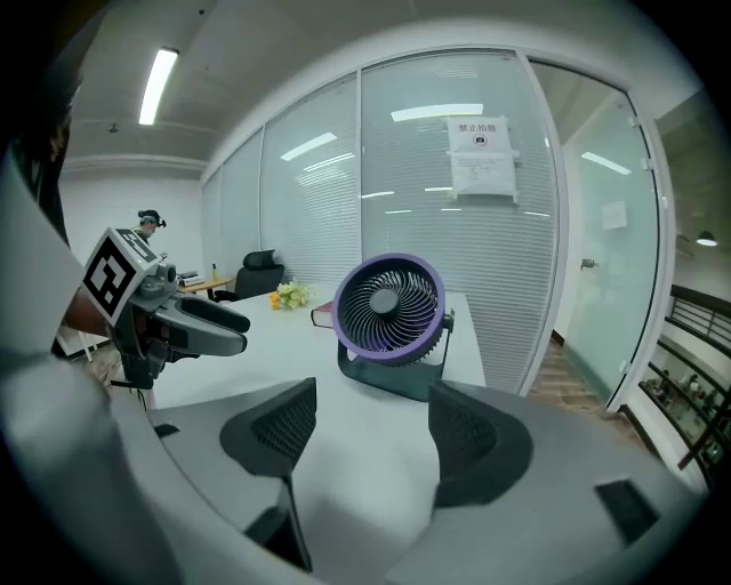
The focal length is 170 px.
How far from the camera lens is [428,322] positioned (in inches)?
7.82

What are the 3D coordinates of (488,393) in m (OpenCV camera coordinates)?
(0.052, 0.042, 0.061)

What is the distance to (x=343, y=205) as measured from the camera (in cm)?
102.3

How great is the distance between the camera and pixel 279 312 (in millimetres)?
596

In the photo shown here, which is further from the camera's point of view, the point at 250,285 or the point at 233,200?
the point at 233,200

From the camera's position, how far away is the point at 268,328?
46.0 cm

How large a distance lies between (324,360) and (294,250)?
3.946 ft

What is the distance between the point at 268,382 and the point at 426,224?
3.077 feet

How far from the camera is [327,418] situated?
19.0 cm

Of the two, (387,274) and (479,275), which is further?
(479,275)

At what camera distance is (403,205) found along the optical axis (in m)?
0.883

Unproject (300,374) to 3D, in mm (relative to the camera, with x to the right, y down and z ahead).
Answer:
(-118, 136, 276)

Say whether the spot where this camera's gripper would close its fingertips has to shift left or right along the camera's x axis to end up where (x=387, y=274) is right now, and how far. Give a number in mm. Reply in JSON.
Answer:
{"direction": "right", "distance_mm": 35}

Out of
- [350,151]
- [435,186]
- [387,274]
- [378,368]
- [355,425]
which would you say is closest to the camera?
[355,425]

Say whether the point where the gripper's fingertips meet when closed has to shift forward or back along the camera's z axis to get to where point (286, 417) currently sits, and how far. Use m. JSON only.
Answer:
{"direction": "back", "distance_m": 0.048}

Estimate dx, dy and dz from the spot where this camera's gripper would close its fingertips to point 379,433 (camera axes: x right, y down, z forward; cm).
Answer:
(2.0, 10.7, 6.4)

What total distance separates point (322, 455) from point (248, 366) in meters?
0.235

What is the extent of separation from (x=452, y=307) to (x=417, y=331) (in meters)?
0.492

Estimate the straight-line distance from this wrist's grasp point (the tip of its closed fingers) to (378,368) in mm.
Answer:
197

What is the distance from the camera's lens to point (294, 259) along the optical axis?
51.68 inches

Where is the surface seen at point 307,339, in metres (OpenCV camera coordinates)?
(-0.147, 0.106, 0.399)

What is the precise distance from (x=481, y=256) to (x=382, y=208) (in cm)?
60.5

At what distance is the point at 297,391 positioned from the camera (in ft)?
0.239

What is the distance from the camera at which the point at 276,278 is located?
4.244 feet

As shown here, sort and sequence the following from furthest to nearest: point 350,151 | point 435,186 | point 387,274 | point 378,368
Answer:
point 350,151, point 435,186, point 378,368, point 387,274

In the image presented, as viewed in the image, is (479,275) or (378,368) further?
(479,275)

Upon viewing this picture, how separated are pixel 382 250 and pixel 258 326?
76.2cm
